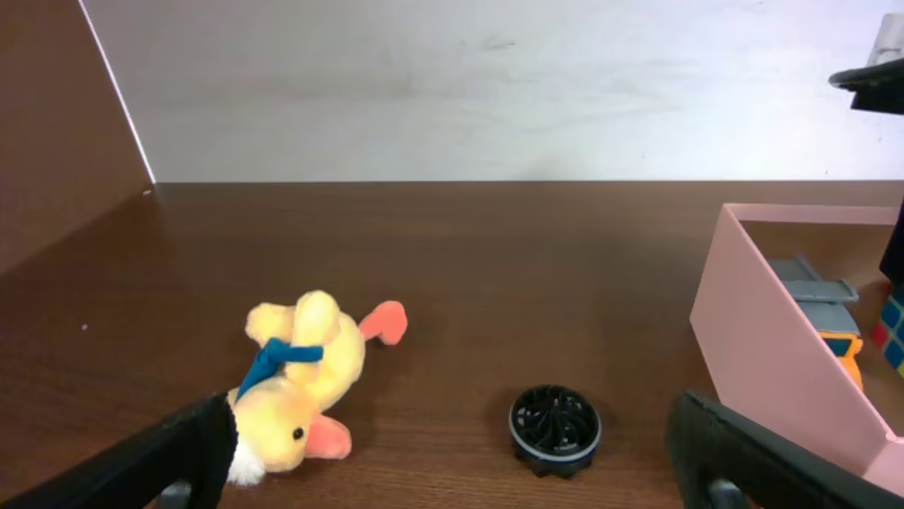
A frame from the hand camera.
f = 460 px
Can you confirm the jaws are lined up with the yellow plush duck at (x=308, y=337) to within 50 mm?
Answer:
No
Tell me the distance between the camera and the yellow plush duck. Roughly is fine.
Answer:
~276 mm
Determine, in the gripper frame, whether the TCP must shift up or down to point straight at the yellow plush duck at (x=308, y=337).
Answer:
Down
